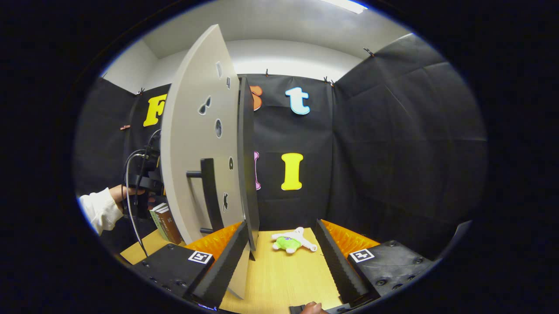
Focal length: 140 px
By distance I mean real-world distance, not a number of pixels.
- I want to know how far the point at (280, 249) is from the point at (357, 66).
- About 63.2 centimeters.
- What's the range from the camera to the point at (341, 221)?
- About 39.6 centimeters from the camera.
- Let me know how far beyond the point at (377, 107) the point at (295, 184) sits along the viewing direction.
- It's 18.2 centimeters farther away.
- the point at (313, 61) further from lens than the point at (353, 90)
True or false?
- true
